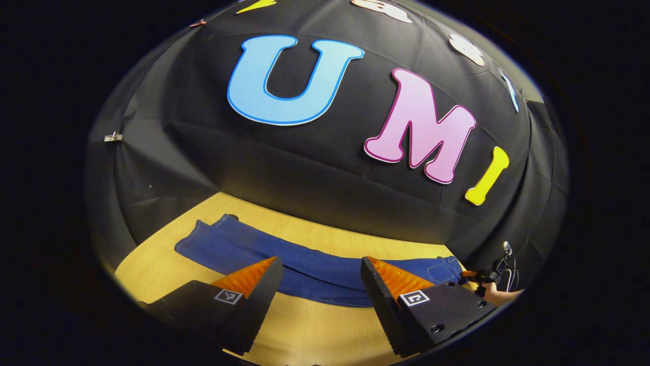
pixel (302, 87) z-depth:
31.8 centimetres.
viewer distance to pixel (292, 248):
42.2 centimetres.
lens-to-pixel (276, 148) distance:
41.4 centimetres.
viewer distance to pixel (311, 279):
33.6 centimetres.
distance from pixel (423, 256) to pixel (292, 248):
53.7 centimetres.
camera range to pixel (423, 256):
52.9 centimetres.
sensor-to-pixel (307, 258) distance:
40.2 centimetres.
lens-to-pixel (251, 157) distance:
44.0 centimetres.
